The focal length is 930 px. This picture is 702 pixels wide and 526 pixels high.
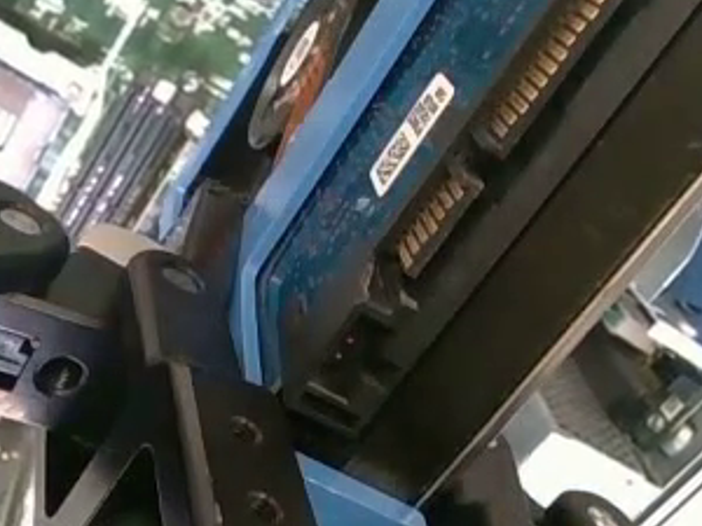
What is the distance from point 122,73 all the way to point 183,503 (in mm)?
379

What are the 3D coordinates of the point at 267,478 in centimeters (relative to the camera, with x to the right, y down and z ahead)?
(-0.8, 2.0, 8.6)

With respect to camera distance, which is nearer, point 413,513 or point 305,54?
point 413,513

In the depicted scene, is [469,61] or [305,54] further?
[305,54]

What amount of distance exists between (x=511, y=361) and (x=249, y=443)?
0.030 meters

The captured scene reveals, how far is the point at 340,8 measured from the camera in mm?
156

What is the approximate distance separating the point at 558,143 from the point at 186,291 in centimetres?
4.7

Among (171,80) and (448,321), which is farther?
(171,80)

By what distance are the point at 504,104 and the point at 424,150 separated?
11 millimetres

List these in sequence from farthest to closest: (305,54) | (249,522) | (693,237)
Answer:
(693,237) → (305,54) → (249,522)

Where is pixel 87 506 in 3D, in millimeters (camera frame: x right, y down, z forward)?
(-28, 26, 96)

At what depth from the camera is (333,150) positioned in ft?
0.404

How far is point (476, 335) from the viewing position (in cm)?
10.1

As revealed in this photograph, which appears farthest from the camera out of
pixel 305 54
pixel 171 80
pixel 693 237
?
pixel 171 80

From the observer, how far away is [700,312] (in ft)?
1.250

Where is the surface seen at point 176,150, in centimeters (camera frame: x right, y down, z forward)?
(-8.5, -5.5, 45.0)

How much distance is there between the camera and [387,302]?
0.338 feet

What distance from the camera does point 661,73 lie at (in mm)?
91

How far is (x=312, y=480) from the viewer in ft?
0.332

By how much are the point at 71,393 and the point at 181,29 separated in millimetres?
344

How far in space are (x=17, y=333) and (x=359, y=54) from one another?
0.197 ft

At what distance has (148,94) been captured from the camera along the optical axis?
0.436 m

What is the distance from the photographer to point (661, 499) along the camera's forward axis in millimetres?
400
